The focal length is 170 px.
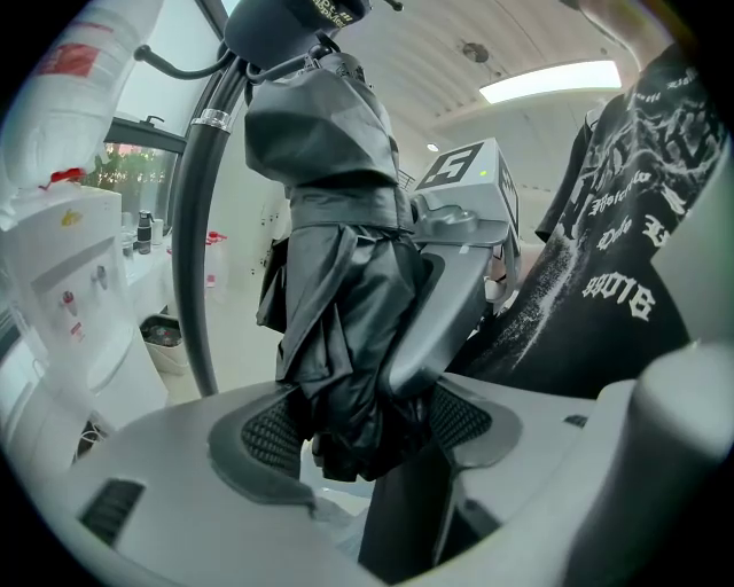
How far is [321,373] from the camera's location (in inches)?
3.06

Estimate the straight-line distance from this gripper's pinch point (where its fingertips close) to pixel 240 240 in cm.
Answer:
149.4

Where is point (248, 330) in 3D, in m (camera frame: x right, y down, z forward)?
(-0.793, 0.251, 1.013)

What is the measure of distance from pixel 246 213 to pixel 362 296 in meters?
1.46

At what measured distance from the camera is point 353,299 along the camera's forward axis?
3.21 inches

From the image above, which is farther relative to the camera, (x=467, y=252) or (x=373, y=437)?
(x=467, y=252)

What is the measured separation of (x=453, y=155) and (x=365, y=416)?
214mm

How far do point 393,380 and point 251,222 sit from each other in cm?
147.7

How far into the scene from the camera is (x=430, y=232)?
5.04 inches

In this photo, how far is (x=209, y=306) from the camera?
91.5cm

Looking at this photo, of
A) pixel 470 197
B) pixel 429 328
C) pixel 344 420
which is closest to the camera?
pixel 344 420

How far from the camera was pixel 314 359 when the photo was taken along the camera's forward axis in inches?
3.13

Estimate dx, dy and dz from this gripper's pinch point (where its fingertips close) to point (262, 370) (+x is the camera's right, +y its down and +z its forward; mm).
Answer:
(-591, 380, 721)

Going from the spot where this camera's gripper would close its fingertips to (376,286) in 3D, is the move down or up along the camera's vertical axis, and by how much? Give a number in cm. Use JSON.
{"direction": "up", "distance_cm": 5.7}

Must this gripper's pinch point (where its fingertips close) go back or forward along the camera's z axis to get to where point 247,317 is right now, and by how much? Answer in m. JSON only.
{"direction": "forward", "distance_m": 0.994}

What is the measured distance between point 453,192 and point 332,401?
155 mm

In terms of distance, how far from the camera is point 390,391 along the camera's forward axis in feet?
0.26

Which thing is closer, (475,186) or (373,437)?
(373,437)

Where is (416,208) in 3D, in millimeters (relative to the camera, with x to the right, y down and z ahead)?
(41, -70, 130)

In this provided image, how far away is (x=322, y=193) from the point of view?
7.8 centimetres

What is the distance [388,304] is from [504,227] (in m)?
0.10

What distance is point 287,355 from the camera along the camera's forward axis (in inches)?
3.24

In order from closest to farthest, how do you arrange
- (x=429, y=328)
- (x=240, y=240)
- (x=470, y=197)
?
(x=429, y=328)
(x=470, y=197)
(x=240, y=240)

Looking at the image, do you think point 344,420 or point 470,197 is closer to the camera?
point 344,420

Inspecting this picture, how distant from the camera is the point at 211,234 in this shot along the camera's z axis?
922 millimetres

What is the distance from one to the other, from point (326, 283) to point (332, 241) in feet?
0.07

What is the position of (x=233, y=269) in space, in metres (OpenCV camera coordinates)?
(-1.085, -0.191, 1.197)
